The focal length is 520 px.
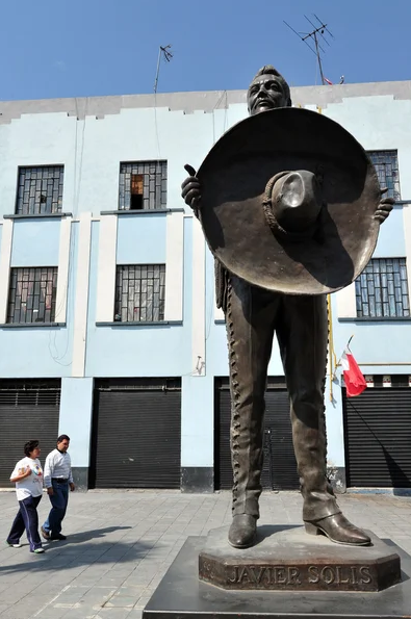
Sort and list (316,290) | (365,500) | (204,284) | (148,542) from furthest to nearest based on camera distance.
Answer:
(204,284) → (365,500) → (148,542) → (316,290)

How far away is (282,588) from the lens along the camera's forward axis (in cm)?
239

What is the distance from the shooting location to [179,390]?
1403 cm

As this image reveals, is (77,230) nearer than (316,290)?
No

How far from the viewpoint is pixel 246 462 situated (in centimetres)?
304

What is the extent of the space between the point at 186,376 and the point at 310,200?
11.4 metres

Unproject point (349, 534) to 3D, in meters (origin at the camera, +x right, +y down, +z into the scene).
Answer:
(0.74, 1.15, 2.65)

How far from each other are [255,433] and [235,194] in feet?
4.60

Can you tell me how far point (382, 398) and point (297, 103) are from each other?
8726mm

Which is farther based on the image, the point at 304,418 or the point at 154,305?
the point at 154,305

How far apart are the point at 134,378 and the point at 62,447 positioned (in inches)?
226

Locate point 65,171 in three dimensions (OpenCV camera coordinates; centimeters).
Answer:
(-420, -413, 1545)

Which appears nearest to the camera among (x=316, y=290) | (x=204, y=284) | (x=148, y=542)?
(x=316, y=290)

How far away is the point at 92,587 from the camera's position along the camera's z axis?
5.10 metres

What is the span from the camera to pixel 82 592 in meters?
4.89

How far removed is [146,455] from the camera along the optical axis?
13849mm

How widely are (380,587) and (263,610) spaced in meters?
0.59

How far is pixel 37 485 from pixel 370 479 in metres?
9.08

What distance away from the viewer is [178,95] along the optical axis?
15.6 metres

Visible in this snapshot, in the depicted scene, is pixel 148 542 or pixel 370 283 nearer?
pixel 148 542

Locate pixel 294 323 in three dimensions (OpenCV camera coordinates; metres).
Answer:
(0.54, 0.08, 3.12)

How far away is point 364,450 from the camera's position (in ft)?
44.1

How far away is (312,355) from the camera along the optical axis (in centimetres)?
311
